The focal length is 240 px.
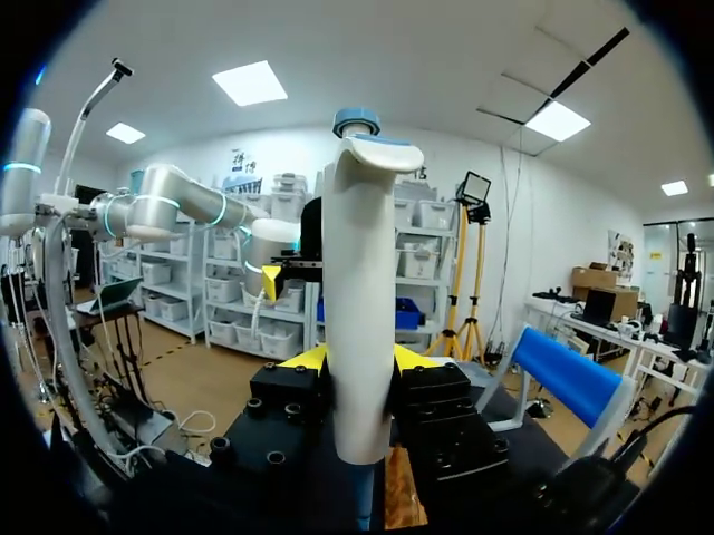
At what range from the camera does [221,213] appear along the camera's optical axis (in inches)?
22.98

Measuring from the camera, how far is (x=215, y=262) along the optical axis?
1997 millimetres

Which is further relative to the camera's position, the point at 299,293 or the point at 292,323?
the point at 292,323

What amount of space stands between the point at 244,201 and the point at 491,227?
2613 mm

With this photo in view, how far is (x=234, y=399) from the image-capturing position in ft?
4.367

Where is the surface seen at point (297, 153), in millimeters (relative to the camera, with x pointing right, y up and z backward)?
(-752, 1256, -2465)

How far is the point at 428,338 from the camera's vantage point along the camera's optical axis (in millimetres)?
2279

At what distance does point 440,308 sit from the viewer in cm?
223.1

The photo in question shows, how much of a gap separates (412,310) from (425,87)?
6.680 ft

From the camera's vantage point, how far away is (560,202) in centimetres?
231.1

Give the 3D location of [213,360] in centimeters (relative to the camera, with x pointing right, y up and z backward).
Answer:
(-143.4, -96.2, -179.8)

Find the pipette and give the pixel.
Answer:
(357, 324)

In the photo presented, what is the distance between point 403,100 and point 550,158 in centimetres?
221.0

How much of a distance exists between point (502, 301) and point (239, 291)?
2.940 m

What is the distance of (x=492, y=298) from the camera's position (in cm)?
237.1

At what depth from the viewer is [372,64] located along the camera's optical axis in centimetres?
138.1

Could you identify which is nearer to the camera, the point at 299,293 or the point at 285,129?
the point at 299,293

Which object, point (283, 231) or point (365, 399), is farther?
point (283, 231)
